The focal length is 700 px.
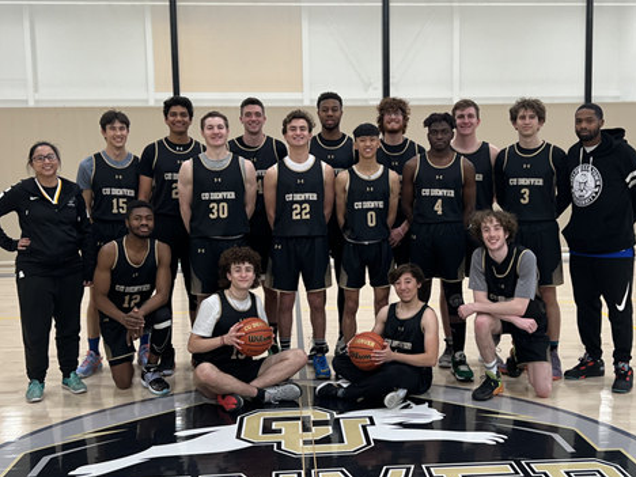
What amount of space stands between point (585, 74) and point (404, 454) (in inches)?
325

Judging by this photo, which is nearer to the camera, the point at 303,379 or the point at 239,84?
the point at 303,379

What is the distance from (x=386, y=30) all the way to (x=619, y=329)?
661 centimetres

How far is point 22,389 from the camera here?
15.0ft

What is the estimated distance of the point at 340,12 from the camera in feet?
32.5

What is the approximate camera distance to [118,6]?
382 inches

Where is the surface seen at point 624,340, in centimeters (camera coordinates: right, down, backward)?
(190, 63, -428)

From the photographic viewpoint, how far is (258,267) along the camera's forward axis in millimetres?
4348

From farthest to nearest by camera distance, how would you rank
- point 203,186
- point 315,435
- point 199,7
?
point 199,7, point 203,186, point 315,435

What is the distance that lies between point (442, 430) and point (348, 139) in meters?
2.28

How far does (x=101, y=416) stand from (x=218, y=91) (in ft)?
21.5

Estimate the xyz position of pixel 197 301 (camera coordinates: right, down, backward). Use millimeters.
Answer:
(-841, 439, -4971)

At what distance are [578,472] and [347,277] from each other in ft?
6.37

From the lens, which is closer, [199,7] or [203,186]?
[203,186]

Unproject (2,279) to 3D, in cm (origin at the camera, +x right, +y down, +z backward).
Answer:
(-394, 51, -896)

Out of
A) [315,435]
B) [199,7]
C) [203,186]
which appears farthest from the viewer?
[199,7]

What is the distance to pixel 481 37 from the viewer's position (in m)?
10.0

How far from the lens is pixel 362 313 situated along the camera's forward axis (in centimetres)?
652

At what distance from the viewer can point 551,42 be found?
1001 cm

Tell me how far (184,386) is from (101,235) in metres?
1.18

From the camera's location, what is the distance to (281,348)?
4.70 m

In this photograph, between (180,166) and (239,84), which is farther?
(239,84)

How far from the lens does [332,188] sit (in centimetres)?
458
